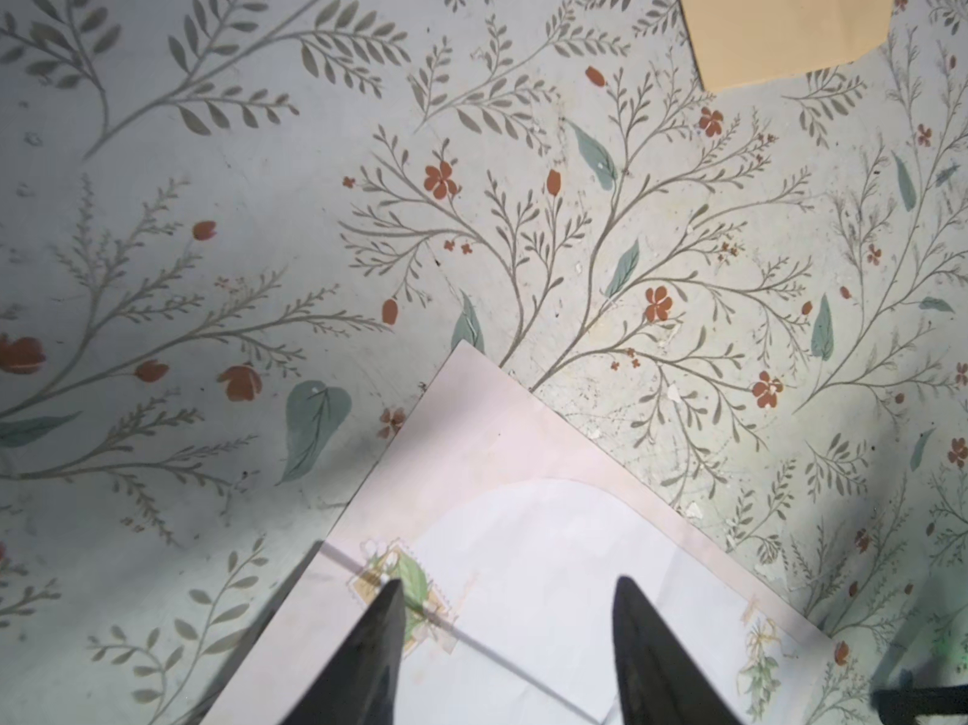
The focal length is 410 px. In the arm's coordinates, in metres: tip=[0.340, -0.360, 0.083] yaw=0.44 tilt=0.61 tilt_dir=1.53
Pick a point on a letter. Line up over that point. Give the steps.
Letter: pixel (523, 507)
Going straight down, the gripper lands at: (450, 524)
Gap right in the picture ≈ 0.030 m
Gap up in the picture ≈ 0.002 m
Picture right, in the arm's axes = (cos(yaw), sin(yaw)) = (cos(0.44), sin(0.44)) = (0.905, 0.426)
Picture up, in the arm's axes = (-sin(yaw), cos(yaw)) = (-0.426, 0.905)
Move = gap right × picture right + gap up × picture up = 0.030 × (0.905, 0.426) + 0.002 × (-0.426, 0.905) = (0.026, 0.015) m
Goal = tip + move = (0.340, -0.360) + (0.026, 0.015) = (0.366, -0.345) m
Distance to move = √(0.026² + 0.015²) = 0.030 m
Lined up before moving (within 0.02 m)? 0.030 ≥ 0.02, so no
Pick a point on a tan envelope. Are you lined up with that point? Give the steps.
Tan envelope: pixel (784, 39)
Going straight down, the gripper lands at: (450, 524)
Gap right in the picture ≈ 0.172 m
Gap up in the picture ≈ 0.218 m
Picture right, in the arm's axes = (cos(yaw), sin(yaw)) = (cos(0.44), sin(0.44)) = (0.905, 0.426)
Picture up, in the arm's axes = (-sin(yaw), cos(yaw)) = (-0.426, 0.905)
Move = gap right × picture right + gap up × picture up = 0.172 × (0.905, 0.426) + 0.218 × (-0.426, 0.905) = (0.063, 0.271) m
Goal = tip + move = (0.340, -0.360) + (0.063, 0.271) = (0.403, -0.089) m
Distance to move = √(0.063² + 0.271²) = 0.278 m
Lined up (within 0.02 m)? 0.278 ≥ 0.02, so no
